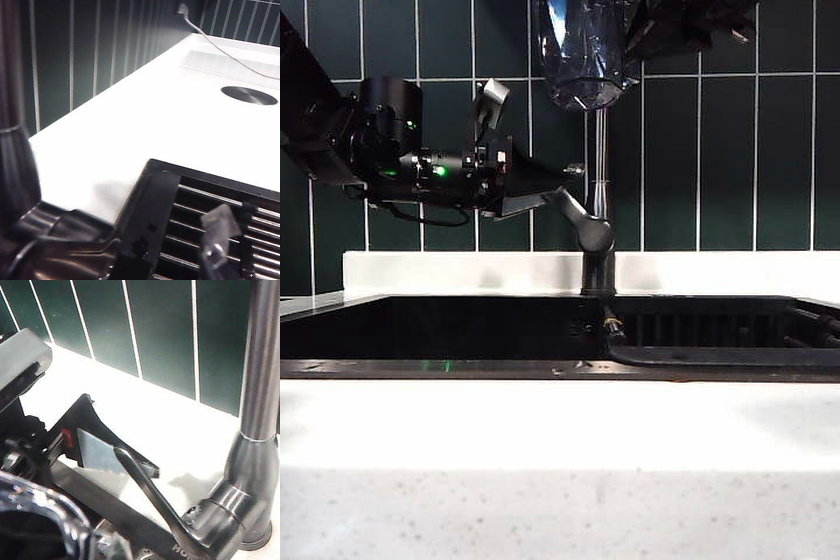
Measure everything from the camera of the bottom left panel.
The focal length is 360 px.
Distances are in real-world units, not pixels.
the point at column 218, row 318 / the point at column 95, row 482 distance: 0.22 meters
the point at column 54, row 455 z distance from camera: 0.29 meters
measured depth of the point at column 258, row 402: 0.22 meters
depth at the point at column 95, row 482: 0.41 meters
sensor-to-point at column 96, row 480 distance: 0.41 meters
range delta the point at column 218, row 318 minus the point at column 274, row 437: 0.06 meters
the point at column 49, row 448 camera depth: 0.28 meters
